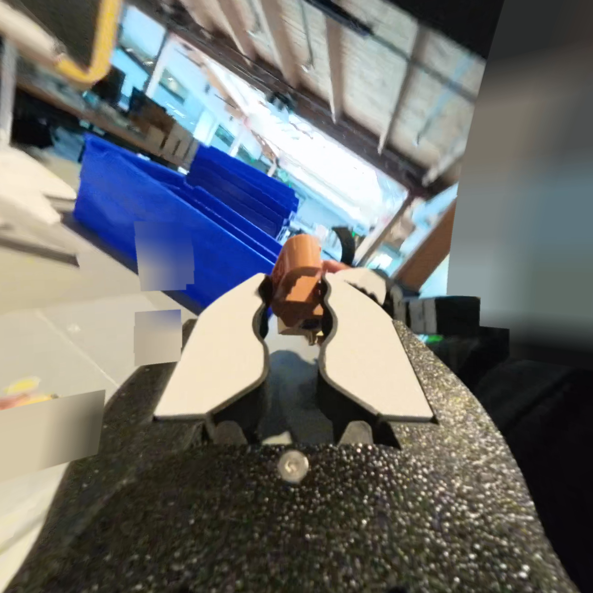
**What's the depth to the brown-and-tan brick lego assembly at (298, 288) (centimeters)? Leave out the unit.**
11.5

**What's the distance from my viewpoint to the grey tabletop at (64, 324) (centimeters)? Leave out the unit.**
18.2

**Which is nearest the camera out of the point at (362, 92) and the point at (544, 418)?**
point at (544, 418)

